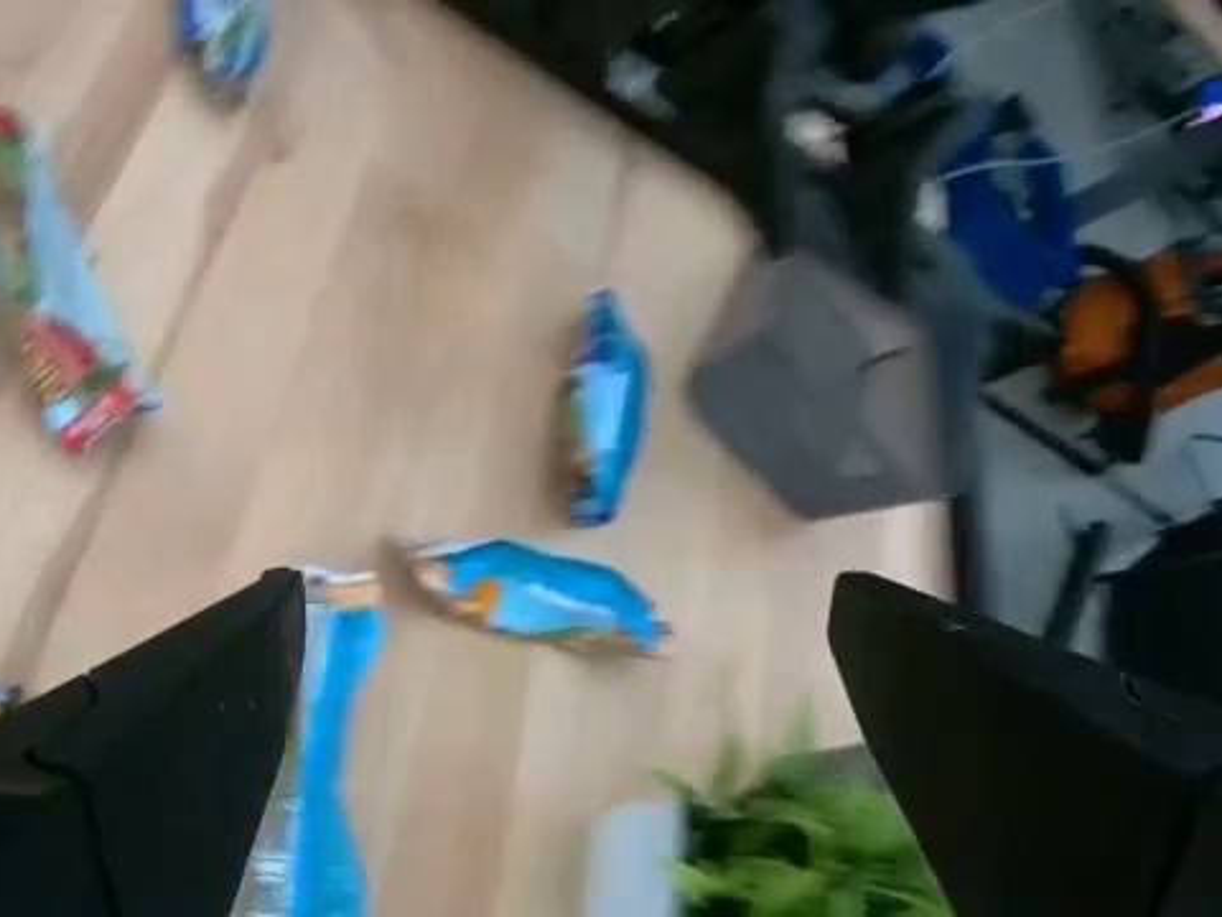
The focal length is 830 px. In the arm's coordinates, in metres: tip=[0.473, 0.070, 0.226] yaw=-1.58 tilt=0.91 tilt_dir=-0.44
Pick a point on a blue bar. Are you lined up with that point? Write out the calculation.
Blue bar: pixel (528, 592)
Where the gripper would land if lowered straight down: (213, 758)
Gap right in the image: about 0.117 m
Gap up in the image: about 0.072 m
Image right, in the arm's axes = (cos(yaw), sin(yaw)) = (cos(-1.58), sin(-1.58)) = (-0.009, -1.000)
Image up, in the arm's axes = (-sin(yaw), cos(yaw)) = (1.000, -0.009)
Move = gap right * image right + gap up * image up = 0.117 * (-0.009, -1.000) + 0.072 * (1.000, -0.009) = (0.071, -0.118) m
New position = tip + move = (0.473, 0.070) + (0.071, -0.118) = (0.544, -0.048) m
Distance to move = sqrt(0.071^2 + (-0.118)^2) = 0.138 m
Lined up (within 0.02 m)? 0.138 >= 0.02, so no
